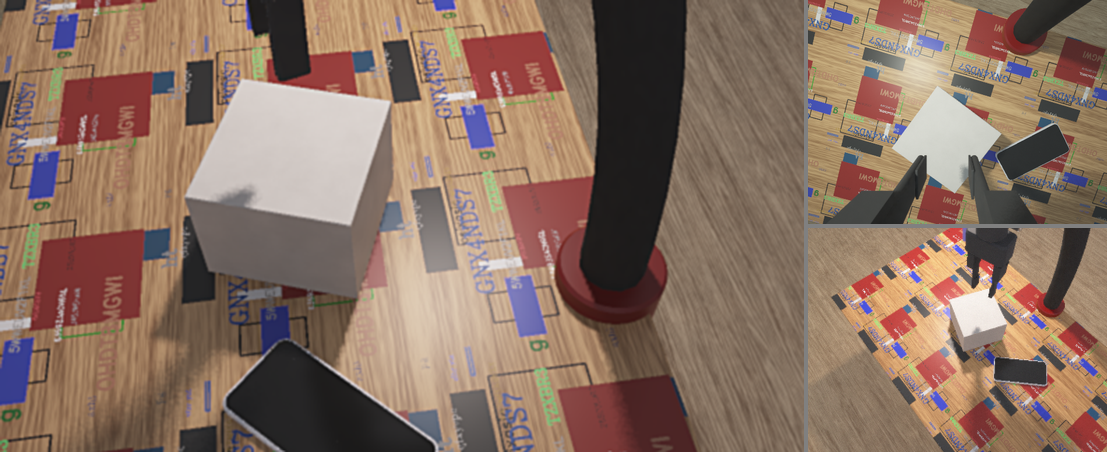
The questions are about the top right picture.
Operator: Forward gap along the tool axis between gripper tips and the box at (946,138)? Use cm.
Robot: About 10.3 cm
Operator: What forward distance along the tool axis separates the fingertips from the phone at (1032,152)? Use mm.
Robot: About 195 mm
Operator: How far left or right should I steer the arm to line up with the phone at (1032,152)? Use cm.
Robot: 17.8 cm to the right
